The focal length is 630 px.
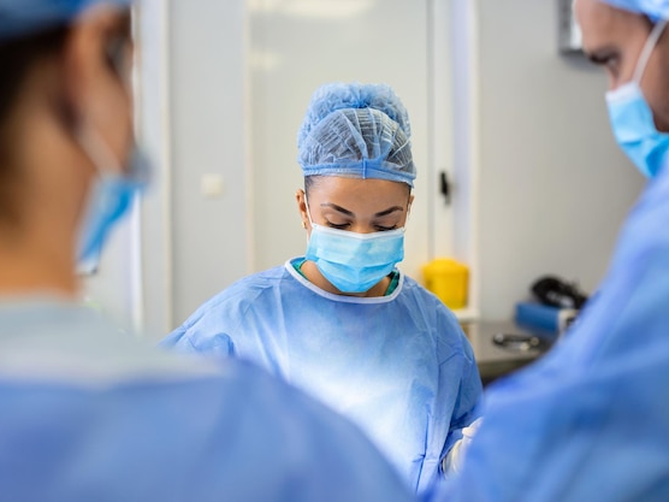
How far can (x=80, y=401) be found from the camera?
0.32 metres

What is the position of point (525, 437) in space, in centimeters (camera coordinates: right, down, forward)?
(15, 15, 49)

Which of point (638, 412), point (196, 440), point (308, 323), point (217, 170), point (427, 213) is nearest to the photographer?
point (196, 440)

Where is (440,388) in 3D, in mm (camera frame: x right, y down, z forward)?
(195, 251, 1141)

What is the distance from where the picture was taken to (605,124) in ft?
9.58

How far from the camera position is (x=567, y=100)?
9.35 ft

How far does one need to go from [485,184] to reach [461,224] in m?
0.20

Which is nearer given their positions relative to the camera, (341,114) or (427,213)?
(341,114)

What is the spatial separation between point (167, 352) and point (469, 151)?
247 centimetres

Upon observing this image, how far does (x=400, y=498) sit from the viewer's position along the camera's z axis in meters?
0.39

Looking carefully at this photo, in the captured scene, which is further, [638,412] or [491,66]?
[491,66]

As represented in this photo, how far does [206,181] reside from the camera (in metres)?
2.30

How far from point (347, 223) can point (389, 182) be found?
4.4 inches

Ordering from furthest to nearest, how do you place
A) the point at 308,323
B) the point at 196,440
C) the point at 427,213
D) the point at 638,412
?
the point at 427,213 → the point at 308,323 → the point at 638,412 → the point at 196,440

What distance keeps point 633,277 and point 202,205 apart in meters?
1.96

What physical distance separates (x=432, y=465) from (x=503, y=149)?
196 cm

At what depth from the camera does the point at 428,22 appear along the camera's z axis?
2.65m

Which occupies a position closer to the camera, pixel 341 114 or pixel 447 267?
pixel 341 114

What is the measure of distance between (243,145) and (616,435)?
78.8 inches

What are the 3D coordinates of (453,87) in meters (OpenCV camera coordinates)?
(0.52, -0.72, 2.73)

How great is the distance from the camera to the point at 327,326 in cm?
116

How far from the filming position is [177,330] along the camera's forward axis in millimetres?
1140

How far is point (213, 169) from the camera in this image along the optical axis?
2.31 m
